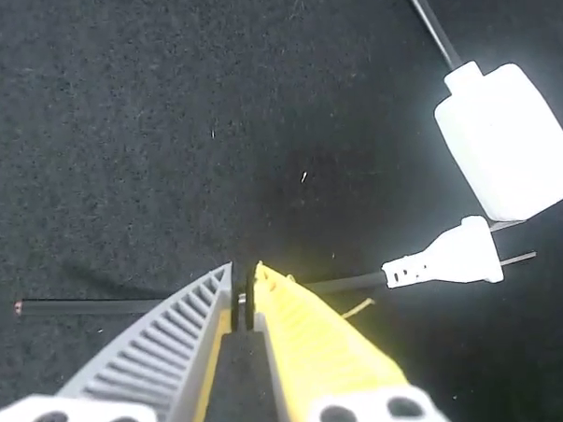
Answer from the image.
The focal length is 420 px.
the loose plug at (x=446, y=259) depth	15 cm
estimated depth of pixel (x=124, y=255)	15 cm
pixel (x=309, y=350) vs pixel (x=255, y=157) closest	pixel (x=309, y=350)
